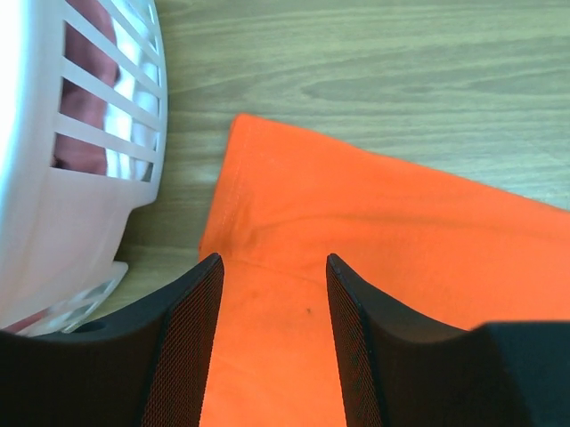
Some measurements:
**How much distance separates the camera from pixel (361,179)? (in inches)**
9.5

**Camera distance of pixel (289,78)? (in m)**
0.250

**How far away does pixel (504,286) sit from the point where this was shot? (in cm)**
23.2

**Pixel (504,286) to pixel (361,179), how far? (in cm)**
12.0

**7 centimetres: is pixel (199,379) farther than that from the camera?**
Yep

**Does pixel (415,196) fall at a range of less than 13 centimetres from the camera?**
Nope

